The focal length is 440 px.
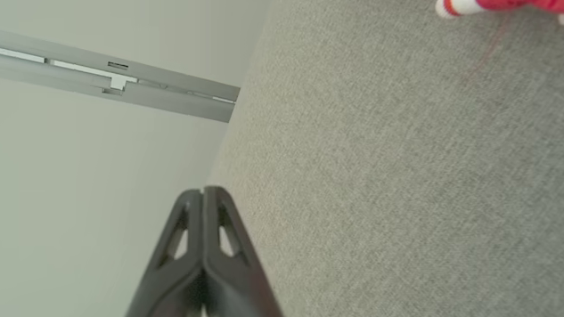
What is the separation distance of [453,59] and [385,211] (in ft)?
0.24

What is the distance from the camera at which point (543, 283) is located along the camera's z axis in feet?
0.51

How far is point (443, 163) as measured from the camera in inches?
7.76

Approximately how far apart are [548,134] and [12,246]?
960mm

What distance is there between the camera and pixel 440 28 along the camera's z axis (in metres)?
0.21

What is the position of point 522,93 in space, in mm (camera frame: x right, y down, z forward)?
(83, -23, 173)

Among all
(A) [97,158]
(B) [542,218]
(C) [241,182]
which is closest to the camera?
(B) [542,218]

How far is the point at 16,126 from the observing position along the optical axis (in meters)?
0.72

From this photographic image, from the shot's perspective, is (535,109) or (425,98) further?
(425,98)

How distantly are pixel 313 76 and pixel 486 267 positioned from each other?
0.17m

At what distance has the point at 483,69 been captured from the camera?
0.620 ft

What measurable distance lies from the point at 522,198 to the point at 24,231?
916 millimetres

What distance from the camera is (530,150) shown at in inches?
6.60

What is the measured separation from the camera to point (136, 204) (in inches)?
34.65

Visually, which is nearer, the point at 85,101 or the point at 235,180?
the point at 235,180

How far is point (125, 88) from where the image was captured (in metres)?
0.75

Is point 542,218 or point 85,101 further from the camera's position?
point 85,101

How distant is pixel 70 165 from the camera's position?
0.79m

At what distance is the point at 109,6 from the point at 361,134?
58.8 centimetres

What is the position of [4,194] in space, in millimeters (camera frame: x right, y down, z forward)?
(-540, 72, 778)

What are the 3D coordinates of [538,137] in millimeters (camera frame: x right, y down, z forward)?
(84, -7, 166)

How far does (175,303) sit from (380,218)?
163 millimetres

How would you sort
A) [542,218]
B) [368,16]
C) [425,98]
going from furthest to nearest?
[368,16]
[425,98]
[542,218]
